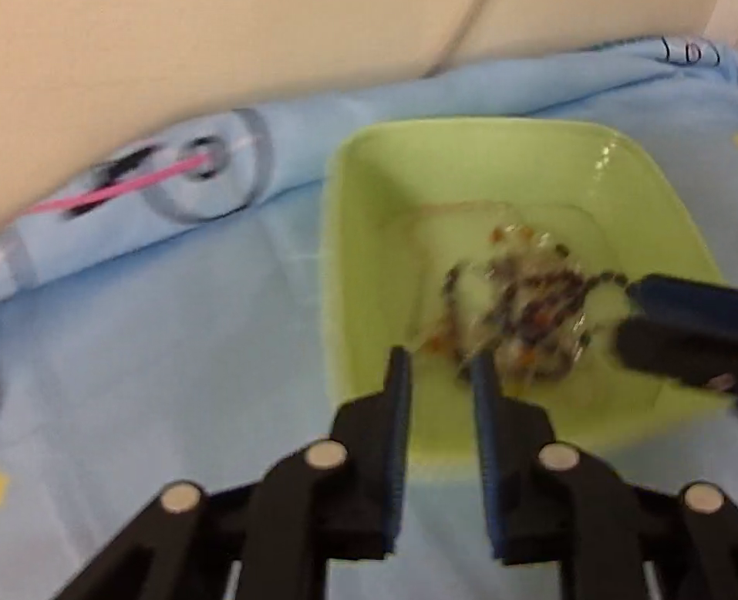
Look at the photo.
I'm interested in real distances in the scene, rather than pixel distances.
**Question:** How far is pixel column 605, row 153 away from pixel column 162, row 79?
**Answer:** roughly 24.8 cm

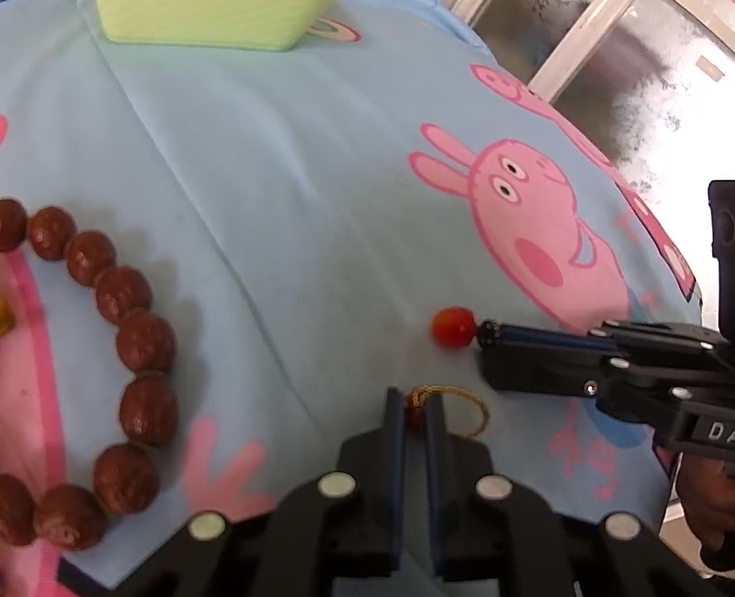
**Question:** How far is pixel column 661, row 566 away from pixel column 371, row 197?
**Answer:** roughly 16.9 cm

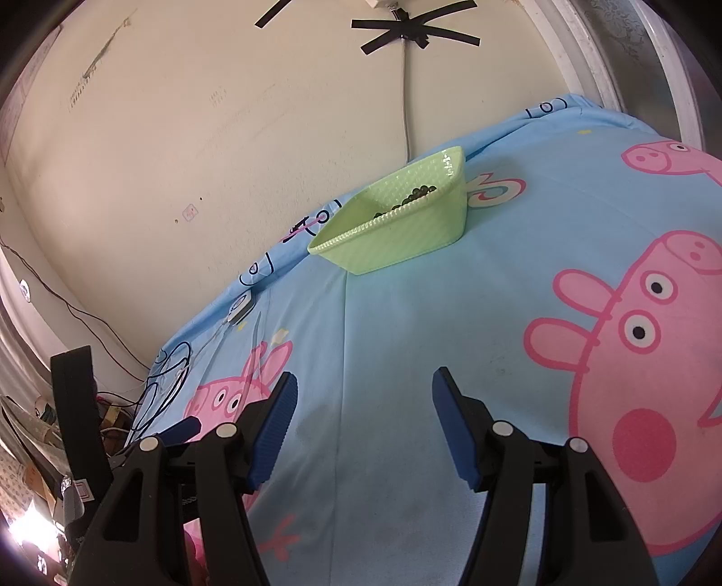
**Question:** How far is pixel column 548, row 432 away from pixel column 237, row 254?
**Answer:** roughly 53.9 cm

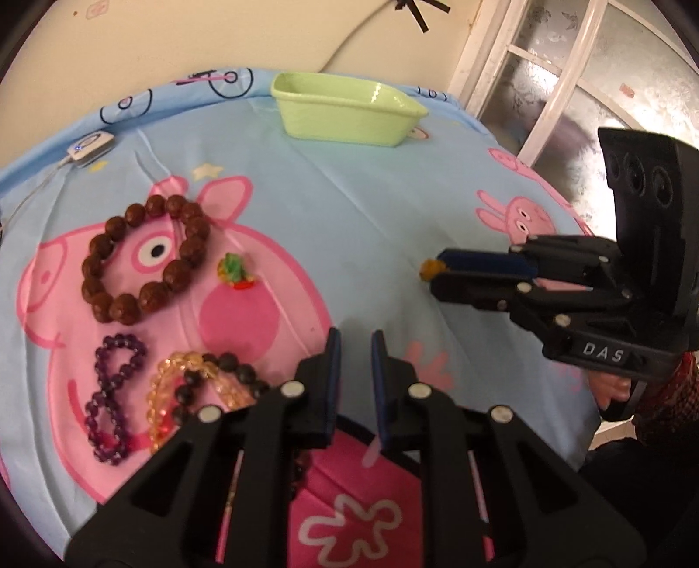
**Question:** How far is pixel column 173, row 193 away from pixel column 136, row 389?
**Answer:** roughly 14.7 cm

